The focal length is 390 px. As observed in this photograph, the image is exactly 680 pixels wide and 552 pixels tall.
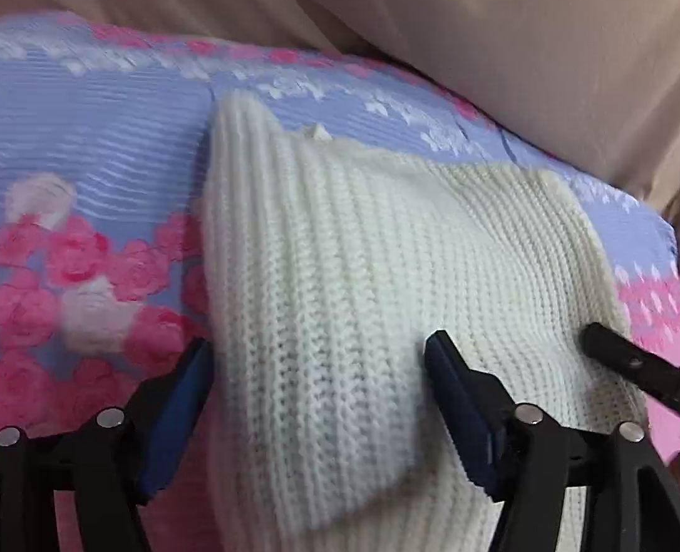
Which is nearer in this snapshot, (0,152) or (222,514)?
(222,514)

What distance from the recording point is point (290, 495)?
0.297 ft

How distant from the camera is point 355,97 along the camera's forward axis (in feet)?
0.89

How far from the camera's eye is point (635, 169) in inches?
19.71

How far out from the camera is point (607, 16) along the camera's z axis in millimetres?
281

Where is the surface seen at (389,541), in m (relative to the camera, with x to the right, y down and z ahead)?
(0.015, 0.074, 0.088)

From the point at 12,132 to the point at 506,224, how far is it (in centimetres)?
25.9

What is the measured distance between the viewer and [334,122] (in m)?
0.25

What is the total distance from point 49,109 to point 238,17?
238mm

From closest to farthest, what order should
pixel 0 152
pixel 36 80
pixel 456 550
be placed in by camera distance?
pixel 456 550, pixel 0 152, pixel 36 80

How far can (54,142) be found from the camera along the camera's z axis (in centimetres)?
14.4

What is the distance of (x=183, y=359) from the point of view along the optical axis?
0.318ft

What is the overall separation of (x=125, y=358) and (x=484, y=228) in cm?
16.8

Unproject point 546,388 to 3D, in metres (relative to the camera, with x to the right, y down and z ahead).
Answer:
(0.083, 0.046, 0.136)

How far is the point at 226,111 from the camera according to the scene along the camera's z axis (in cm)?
15.8

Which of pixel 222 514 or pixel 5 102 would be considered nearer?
pixel 222 514

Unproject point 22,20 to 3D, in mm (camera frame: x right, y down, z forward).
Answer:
(-258, -204, 179)

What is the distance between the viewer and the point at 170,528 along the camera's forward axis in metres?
0.10

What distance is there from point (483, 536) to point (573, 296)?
12.8 centimetres

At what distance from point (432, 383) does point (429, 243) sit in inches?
2.16

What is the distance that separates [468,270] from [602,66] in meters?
0.42

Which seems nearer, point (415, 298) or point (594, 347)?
point (415, 298)

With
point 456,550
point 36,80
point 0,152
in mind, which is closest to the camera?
point 456,550
